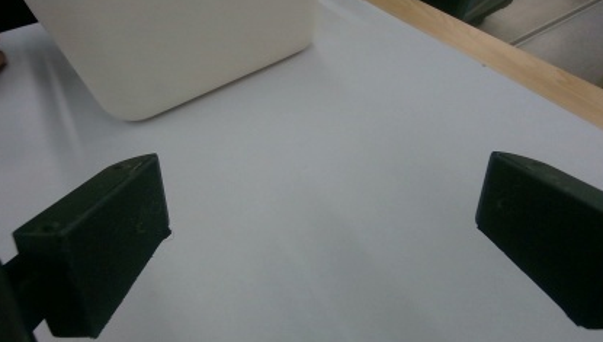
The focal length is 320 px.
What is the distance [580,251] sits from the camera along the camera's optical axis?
6.4cm

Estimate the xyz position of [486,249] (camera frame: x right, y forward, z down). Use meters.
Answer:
(0.129, 0.220, 0.055)

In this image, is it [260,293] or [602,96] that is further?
[602,96]

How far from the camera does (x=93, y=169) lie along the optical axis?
0.886 ft

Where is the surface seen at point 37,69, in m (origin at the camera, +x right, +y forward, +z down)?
(-0.307, 0.361, -0.118)

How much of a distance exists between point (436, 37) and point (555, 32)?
1.678 metres

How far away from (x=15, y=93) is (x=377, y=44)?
0.410 metres

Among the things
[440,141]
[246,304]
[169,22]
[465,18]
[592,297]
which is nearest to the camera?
[592,297]

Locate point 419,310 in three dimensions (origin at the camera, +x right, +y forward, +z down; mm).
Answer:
(73, 197, 87)

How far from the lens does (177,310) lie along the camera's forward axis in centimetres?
19.9

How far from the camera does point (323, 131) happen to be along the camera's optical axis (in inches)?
11.58

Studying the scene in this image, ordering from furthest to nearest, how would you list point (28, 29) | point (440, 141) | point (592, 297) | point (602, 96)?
point (28, 29), point (602, 96), point (440, 141), point (592, 297)

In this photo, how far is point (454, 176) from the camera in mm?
260

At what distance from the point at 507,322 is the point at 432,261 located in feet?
0.174

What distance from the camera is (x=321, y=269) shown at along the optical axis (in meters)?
0.214

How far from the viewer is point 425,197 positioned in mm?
248

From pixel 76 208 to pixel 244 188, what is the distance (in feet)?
0.639

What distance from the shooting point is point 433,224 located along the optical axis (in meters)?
0.233

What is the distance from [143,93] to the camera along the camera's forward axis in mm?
281

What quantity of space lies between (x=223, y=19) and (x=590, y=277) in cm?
29.2

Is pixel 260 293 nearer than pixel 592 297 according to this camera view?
No

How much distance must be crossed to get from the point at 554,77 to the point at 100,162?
47.8 centimetres

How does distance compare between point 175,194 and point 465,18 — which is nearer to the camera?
point 175,194
